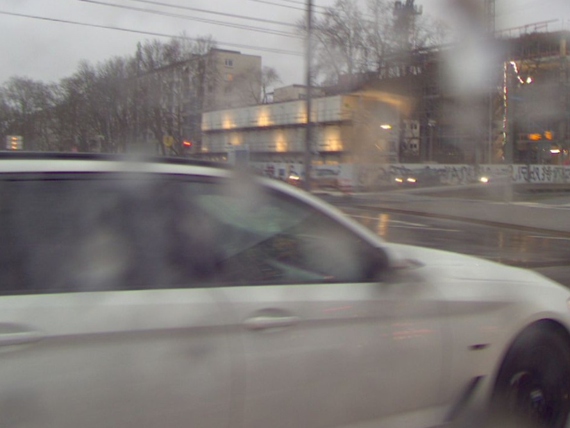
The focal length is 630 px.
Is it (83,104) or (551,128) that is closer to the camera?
(551,128)

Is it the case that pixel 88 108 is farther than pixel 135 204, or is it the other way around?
pixel 88 108

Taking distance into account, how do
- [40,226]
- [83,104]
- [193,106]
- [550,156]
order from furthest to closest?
1. [83,104]
2. [193,106]
3. [550,156]
4. [40,226]

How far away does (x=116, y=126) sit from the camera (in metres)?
55.2

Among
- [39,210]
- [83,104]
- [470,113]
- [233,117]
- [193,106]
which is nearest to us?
[39,210]

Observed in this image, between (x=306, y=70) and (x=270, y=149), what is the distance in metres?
38.5

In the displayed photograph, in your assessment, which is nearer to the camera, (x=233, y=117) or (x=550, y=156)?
(x=550, y=156)

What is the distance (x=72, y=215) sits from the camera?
2.25 m

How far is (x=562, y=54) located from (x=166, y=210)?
14053mm

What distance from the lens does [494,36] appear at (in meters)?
74.8

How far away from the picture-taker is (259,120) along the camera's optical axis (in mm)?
73400

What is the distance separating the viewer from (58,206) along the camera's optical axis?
2241 mm

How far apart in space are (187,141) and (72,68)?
13.1 m

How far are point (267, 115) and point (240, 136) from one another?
6.55 metres

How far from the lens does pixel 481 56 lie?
7159cm

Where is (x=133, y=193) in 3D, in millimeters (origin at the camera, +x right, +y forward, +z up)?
(-575, 2361, 76)

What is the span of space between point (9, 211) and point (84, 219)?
0.86 ft

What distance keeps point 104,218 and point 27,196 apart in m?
0.29

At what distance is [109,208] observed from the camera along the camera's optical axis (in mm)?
2357

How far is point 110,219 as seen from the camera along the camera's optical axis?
222cm

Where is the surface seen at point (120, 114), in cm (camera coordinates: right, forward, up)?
(-1411, 5284, 818)

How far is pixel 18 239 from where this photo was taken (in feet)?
11.0

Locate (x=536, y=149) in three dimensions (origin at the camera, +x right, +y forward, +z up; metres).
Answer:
(5.73, 14.65, 1.46)
